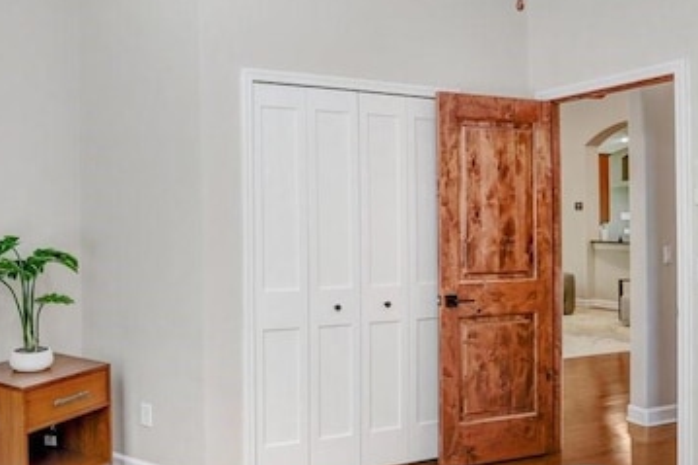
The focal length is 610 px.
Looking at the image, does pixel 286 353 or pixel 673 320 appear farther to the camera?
pixel 673 320

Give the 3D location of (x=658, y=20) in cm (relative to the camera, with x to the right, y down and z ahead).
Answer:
(149, -105, 326)

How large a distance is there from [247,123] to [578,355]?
4.75 m

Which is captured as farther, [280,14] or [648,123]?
[648,123]

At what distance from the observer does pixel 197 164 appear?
9.54ft

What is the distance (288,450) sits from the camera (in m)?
3.19

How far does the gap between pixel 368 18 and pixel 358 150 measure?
728mm

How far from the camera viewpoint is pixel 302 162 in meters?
3.19

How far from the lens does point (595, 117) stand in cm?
874

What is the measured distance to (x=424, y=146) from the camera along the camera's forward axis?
11.8 ft

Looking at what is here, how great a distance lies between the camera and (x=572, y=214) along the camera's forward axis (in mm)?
9892

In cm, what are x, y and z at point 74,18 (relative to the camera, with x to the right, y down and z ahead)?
(-153, -119, 319)

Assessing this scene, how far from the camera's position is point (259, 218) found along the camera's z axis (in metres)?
3.08

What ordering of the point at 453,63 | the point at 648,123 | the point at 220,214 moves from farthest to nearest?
the point at 648,123, the point at 453,63, the point at 220,214

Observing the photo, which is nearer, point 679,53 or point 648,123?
point 679,53

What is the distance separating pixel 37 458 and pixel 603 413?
3.76 meters

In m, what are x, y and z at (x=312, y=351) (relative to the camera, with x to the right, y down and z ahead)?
(-0.21, 0.62, 3.24)

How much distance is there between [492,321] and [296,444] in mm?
1336

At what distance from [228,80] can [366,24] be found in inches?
34.9

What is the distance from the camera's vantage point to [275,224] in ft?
10.3

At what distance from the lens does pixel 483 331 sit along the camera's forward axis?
369 centimetres

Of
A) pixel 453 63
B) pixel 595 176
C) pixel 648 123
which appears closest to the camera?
pixel 453 63

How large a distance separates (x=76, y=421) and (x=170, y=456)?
1.66ft
